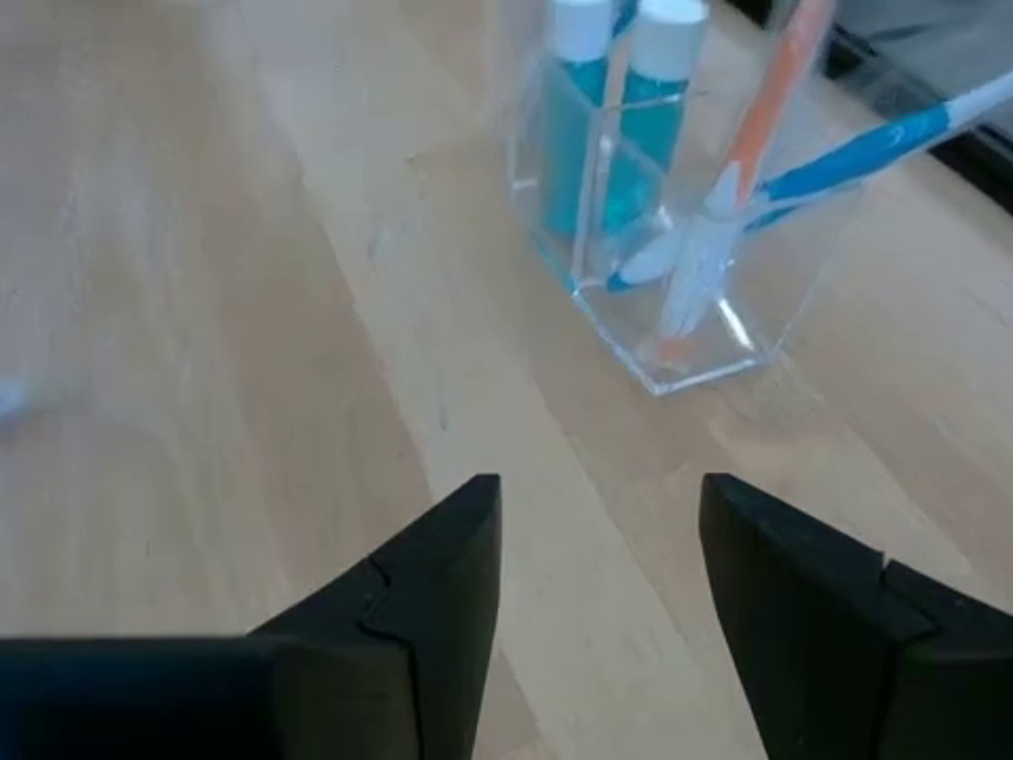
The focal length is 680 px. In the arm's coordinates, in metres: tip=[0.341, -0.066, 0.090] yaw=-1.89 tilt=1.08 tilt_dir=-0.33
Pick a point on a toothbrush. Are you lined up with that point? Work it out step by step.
Toothbrush: at (800, 191)
Going straight down, the gripper lands at: (566, 684)
Gap right in the image ≈ 0.067 m
Gap up in the image ≈ 0.113 m
Image right, in the arm's axes = (cos(yaw), sin(yaw)) = (cos(-1.89), sin(-1.89)) = (-0.314, -0.949)
Image up, in the arm's axes = (-sin(yaw), cos(yaw)) = (0.949, -0.314)
Move = gap right * image right + gap up * image up = 0.067 * (-0.314, -0.949) + 0.113 * (0.949, -0.314) = (0.086, -0.099) m
Target = tip + move = (0.341, -0.066) + (0.086, -0.099) = (0.427, -0.165) m
Length of the move = sqrt(0.086^2 + (-0.099)^2) = 0.131 m
Lined up (within 0.02 m)? 0.131 >= 0.02, so no
